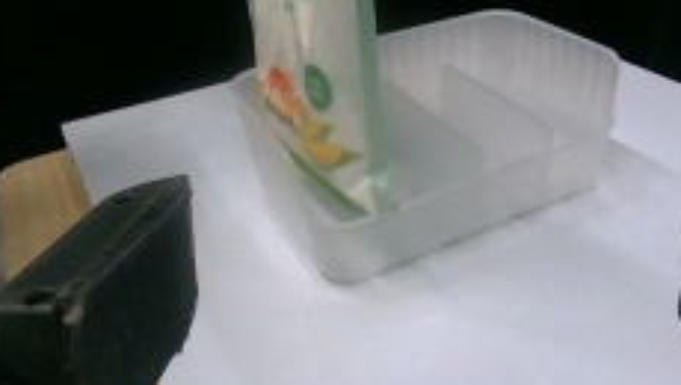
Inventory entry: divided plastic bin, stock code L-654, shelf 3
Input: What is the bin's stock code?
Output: The bin's stock code is L-654.
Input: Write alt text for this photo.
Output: A translucent divided container sits on a white surface with a printed packet standing in one end.
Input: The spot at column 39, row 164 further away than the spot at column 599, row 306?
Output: Yes
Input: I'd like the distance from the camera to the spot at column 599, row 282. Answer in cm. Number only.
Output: 36.9
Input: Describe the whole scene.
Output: A clear plastic container with dividers rests on a white sheet, and a light-coloured carton or packet with a colourful print is upright inside it. A dark gripper finger reaches in from the lower left, with a bit of wood-coloured surface behind it. The background is black.
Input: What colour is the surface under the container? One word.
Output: White
